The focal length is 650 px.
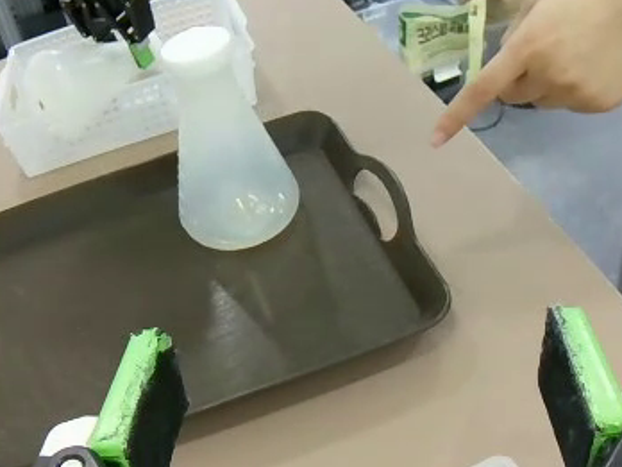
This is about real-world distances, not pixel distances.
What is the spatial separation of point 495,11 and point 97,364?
6.570 feet

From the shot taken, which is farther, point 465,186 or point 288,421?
point 465,186

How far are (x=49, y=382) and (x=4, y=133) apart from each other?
0.284 metres

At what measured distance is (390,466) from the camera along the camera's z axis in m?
0.385

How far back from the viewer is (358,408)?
0.419m

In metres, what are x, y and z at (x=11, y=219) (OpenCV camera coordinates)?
(-0.289, -0.010, 0.581)

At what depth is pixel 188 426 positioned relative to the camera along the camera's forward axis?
42.6 centimetres

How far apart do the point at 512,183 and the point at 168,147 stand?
34.5cm

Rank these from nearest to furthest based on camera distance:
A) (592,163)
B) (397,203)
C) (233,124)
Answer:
(233,124) → (397,203) → (592,163)

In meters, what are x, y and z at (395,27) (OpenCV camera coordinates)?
(0.328, -0.800, 2.425)

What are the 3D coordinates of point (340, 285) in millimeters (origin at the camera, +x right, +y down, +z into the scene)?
(22, 40, 493)

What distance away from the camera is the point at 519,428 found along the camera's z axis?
386mm

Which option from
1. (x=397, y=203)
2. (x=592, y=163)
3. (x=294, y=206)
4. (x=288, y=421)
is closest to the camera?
(x=288, y=421)

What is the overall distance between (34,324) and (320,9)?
0.554 metres

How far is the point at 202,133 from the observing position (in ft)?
1.515

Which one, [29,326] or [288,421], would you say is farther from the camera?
[29,326]

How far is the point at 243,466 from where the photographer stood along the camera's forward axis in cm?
40.0

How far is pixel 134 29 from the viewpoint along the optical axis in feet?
2.149

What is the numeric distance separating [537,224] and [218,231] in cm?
25.8

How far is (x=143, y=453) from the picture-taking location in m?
0.111

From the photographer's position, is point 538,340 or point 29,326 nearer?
point 538,340

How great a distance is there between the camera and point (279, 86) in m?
0.709

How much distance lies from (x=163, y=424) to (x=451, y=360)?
33.8 centimetres
